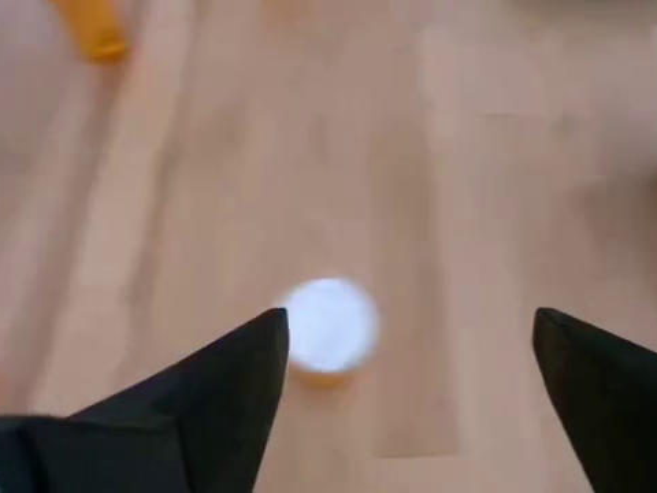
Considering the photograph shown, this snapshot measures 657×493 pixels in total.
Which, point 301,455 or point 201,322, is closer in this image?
point 301,455

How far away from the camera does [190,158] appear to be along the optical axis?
1.071 ft

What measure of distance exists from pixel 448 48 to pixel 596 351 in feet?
1.190

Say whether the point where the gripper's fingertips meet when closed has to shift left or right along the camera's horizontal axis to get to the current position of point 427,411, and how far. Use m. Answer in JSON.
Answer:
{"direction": "right", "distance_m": 0.037}

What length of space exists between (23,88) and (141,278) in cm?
19.4

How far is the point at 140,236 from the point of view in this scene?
29.8cm

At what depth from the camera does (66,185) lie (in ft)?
1.036

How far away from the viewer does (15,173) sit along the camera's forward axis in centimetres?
32.0

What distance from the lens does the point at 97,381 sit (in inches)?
10.15

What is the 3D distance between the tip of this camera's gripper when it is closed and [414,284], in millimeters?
179

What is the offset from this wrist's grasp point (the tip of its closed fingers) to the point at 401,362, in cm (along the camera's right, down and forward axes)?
(2.4, 5.0, 15.3)

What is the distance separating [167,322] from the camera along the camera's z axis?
10.73 inches

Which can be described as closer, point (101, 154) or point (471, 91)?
point (101, 154)

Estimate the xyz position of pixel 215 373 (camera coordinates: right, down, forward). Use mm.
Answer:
(-18, 20, 73)

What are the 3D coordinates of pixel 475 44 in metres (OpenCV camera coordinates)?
(0.131, -0.179, 0.383)

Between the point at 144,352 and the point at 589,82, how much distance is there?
401 millimetres

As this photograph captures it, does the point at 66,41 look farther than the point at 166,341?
Yes

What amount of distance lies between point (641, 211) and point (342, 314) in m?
0.252

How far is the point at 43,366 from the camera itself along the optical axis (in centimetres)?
26.2

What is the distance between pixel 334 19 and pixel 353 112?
0.359 feet

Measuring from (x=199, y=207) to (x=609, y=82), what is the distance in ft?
1.168

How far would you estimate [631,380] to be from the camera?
67mm

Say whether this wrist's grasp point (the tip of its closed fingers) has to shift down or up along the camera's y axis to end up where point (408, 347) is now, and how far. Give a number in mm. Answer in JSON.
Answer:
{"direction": "down", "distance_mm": 42}

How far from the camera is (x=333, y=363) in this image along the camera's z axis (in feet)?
0.646

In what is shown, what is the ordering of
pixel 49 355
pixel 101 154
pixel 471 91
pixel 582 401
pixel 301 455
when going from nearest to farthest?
pixel 582 401 < pixel 301 455 < pixel 49 355 < pixel 101 154 < pixel 471 91

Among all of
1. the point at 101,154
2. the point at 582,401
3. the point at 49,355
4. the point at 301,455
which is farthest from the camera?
the point at 101,154

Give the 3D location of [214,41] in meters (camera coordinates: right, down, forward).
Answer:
(-0.095, -0.171, 0.380)
